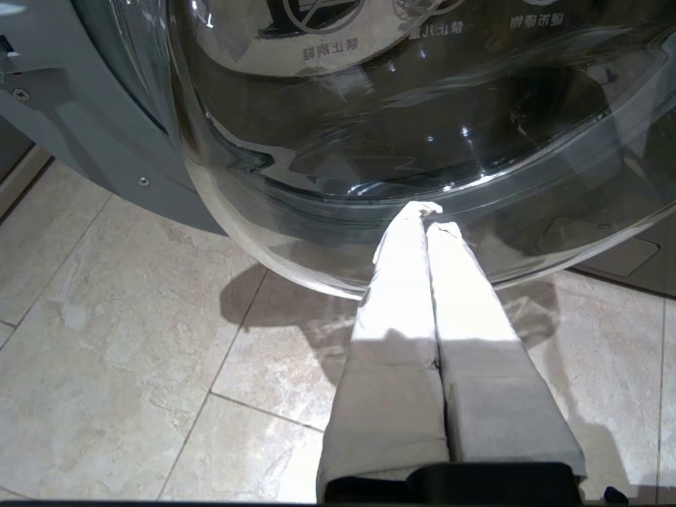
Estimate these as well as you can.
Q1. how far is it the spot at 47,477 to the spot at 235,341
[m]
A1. 0.313 m.

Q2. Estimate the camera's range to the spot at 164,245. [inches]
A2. 33.8 in.

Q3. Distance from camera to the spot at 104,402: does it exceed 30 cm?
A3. Yep.

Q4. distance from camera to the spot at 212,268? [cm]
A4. 82.8 cm.

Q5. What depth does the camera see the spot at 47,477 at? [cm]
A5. 69.9 cm.

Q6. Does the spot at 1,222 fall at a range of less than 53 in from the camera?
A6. Yep.

